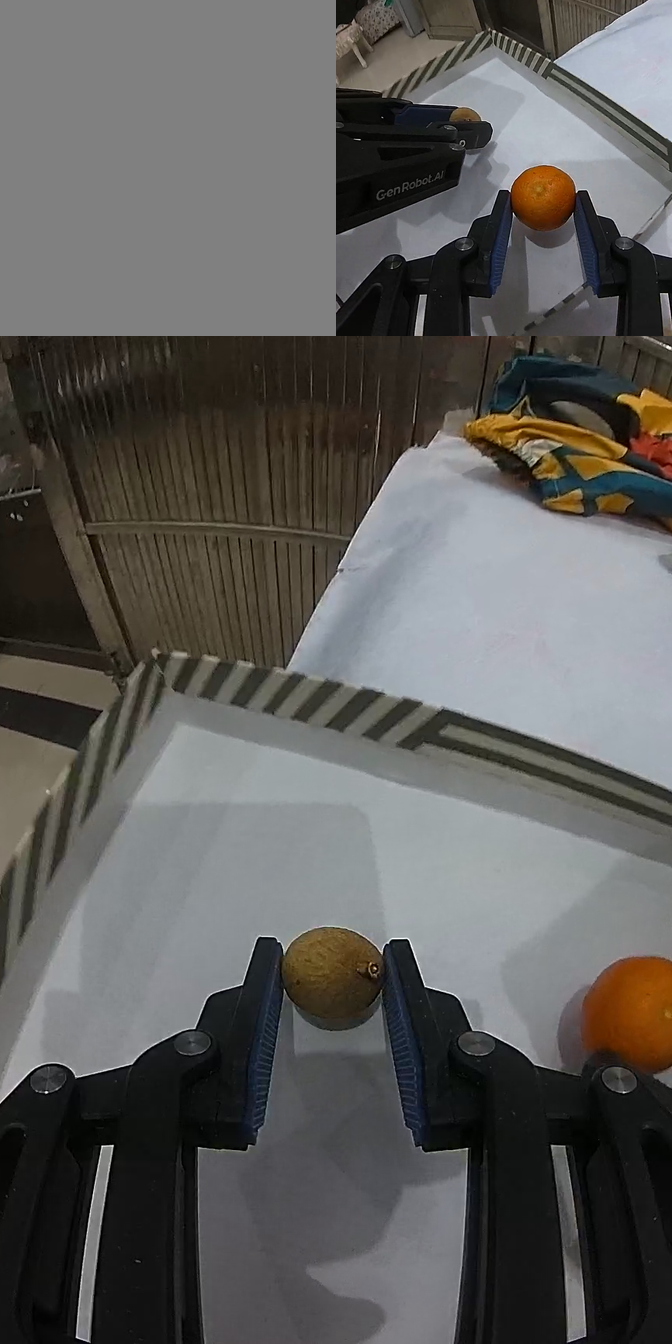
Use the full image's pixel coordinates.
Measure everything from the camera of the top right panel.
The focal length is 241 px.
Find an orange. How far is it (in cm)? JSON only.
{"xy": [543, 198], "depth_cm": 10.7}
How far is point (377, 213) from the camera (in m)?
0.062
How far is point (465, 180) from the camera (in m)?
0.166
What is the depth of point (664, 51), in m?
0.231
